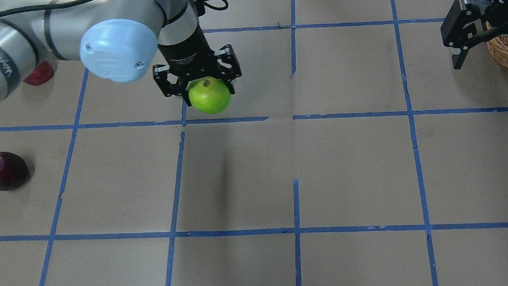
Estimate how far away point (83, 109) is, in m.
0.921
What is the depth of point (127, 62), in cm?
46.3
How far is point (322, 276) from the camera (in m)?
0.747
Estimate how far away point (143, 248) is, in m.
0.789
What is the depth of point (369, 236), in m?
0.772
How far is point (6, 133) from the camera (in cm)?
90.4
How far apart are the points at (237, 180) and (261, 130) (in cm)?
11.8
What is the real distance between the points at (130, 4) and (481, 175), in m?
0.699
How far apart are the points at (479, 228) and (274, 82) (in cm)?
50.8
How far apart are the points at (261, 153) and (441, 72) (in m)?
0.433
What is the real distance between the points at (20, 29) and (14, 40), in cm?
1.9
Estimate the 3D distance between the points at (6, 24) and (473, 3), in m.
0.506
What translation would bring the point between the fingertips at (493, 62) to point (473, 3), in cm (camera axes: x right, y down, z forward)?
-6.2, -5.1, -8.3
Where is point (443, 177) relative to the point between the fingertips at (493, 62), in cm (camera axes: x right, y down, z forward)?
4.7, 18.3, 28.9
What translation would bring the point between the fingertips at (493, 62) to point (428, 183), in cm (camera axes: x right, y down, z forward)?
1.8, 19.4, 28.6
